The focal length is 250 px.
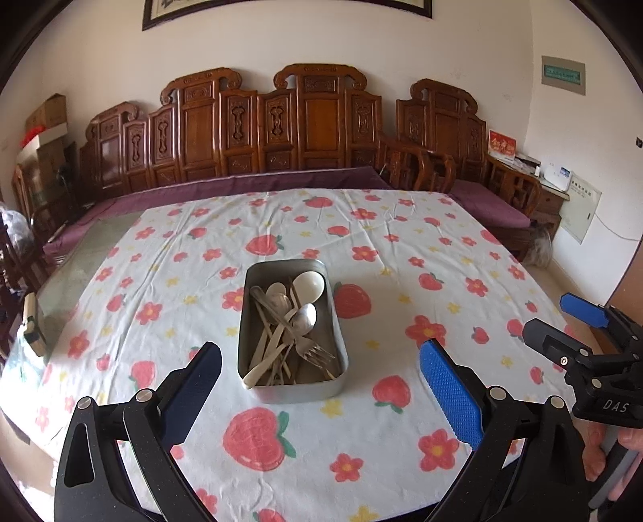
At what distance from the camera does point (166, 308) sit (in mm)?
366

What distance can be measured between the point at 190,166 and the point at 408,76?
55.89 inches

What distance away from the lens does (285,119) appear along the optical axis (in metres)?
1.16

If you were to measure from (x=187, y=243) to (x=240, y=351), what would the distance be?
37.5 cm

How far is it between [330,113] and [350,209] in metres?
0.87

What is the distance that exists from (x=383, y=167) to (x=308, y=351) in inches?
49.25

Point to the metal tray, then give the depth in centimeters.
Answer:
[340,345], 28.9 centimeters

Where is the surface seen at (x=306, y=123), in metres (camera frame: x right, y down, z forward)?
(-0.082, -0.822, 1.176)

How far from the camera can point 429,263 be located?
479 mm

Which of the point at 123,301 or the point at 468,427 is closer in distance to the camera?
the point at 468,427

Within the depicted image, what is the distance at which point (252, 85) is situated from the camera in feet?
3.48

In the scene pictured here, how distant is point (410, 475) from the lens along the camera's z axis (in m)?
0.19

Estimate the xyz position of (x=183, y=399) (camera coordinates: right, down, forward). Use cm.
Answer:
(-5.1, 4.7, 7.2)

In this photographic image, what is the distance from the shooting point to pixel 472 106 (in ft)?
3.72

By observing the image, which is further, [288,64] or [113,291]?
[288,64]

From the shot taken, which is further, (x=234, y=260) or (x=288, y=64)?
(x=288, y=64)

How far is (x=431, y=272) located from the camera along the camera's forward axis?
457mm

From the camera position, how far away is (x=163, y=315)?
354mm
